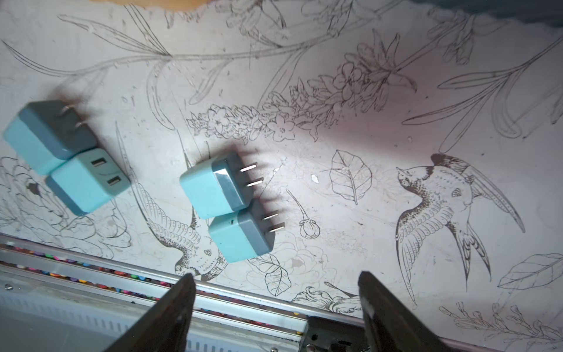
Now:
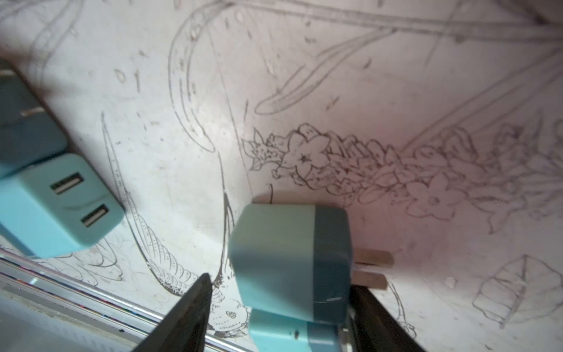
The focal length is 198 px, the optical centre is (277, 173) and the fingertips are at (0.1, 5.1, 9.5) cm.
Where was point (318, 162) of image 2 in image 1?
[224, 122]
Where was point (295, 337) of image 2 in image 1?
[231, 223]
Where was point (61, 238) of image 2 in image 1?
[97, 192]
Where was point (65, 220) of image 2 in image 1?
[100, 180]
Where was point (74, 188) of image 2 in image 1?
[102, 165]
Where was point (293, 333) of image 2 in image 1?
[230, 221]
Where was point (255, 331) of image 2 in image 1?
[212, 230]
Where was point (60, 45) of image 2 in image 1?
[95, 91]
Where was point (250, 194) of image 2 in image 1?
[198, 150]
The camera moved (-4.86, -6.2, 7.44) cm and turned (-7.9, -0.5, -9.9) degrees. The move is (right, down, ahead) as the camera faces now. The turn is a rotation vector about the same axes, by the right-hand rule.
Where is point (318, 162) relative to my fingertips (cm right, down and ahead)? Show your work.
Same point in image 1: (224, 122)
Lens distortion: small
With the camera's turn undone = (224, 122) rotated by (7.9, 0.5, 9.9) degrees = (236, 83)
Shift in x = 236 - 318 = -82 px
Pixels from centre = 236 - 277 = -41 px
Depth = (focal length * move right - pixels from centre * move ahead) / shift = (198 * (-4.86) - (-41) * 7.44) / (-82) = (-962.28 - (-305.04)) / (-82) = -657.24 / (-82) = 8.0 cm
Right of the camera = (x - centre x) * depth / focal length = (318 - 277) * 8.0 / 198 = 1.7 cm
Down from the camera = (y - centre y) * depth / focal length = (162 - 173) * 8.0 / 198 = -0.4 cm
From the fingertips = (right, down, depth) - fingertips = (1.7, -0.4, 8.0) - (0.1, 5.1, 9.5) = (1.6, -5.5, -1.5) cm
Between the fingers? no
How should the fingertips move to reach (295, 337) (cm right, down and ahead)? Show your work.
Same point in image 1: (231, 223)
Lens distortion: small
With the camera's turn undone = (231, 223) rotated by (7.9, 0.5, 9.9) degrees = (228, 187)
Shift in y = 187 - 337 = -150 px
Pixels from centre = 187 - 173 = 14 px
Depth = (focal length * move down - pixels from centre * move ahead) / shift = (198 * (-6.2) - 14 * 7.44) / (-150) = (-1227.6 - 104.16) / (-150) = -1331.76 / (-150) = 8.9 cm
Right of the camera ≈ 0.8 cm
Down from the camera ≈ 6.9 cm
From the fingertips = (right, down, depth) - fingertips = (0.8, 6.9, 8.9) - (0.1, 5.1, 9.5) = (0.7, 1.8, -0.6) cm
Between the fingers? maybe
